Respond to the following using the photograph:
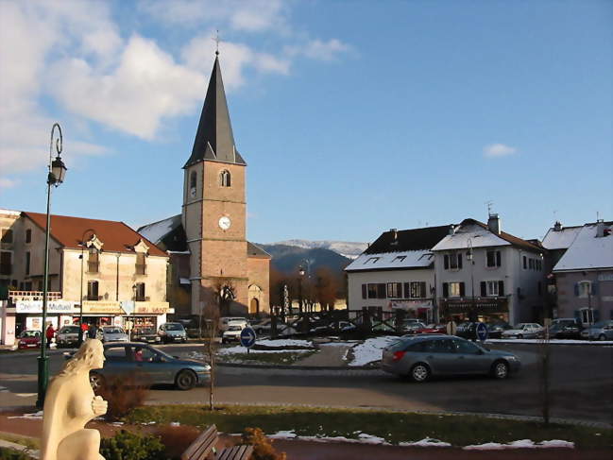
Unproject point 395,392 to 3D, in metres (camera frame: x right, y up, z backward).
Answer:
(2.32, -4.25, -16.60)

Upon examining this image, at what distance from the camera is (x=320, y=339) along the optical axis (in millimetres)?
34125

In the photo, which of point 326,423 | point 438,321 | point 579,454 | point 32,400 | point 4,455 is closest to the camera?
point 4,455

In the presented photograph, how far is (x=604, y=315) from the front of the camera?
53737 millimetres

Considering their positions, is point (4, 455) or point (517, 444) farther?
point (517, 444)

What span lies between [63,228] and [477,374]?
175 feet

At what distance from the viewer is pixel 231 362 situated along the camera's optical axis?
25.6m

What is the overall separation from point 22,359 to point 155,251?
36.4 metres

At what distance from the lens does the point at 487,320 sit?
60.8m

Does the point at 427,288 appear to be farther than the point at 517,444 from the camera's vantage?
Yes

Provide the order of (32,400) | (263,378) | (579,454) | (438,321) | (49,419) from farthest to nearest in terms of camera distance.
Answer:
(438,321)
(263,378)
(32,400)
(579,454)
(49,419)

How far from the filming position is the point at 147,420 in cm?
1211

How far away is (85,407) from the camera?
20.0 feet

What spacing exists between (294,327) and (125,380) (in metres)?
25.5

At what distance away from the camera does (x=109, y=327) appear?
4408 cm

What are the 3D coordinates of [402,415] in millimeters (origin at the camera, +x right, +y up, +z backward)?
(1855, -3564, -12204)

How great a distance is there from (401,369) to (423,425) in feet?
24.6

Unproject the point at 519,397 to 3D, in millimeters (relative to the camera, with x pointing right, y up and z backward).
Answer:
(5164, -4045, -15339)

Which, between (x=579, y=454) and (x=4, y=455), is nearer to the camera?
(x=4, y=455)

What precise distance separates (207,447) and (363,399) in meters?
8.20

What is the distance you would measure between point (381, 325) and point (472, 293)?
86.0 feet

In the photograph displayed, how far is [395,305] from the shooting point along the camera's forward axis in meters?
69.1

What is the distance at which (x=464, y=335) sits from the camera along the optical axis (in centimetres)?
3738
